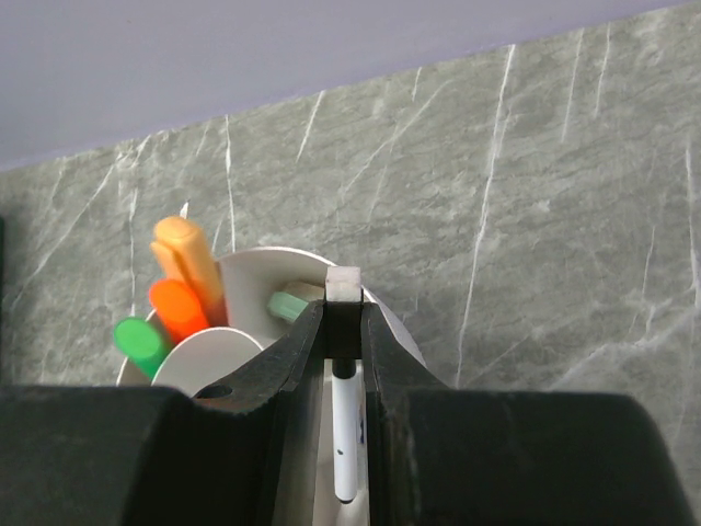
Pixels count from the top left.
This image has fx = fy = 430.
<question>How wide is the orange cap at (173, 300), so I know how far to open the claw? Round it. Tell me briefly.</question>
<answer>roughly 2 centimeters</answer>
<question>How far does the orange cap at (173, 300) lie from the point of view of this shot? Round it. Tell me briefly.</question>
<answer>About 18 centimeters from the camera.</answer>
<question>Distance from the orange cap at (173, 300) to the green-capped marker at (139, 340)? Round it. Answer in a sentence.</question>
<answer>It comes to 2 centimeters.</answer>
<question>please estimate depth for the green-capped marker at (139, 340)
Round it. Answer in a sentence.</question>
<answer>Its depth is about 18 centimeters.</answer>
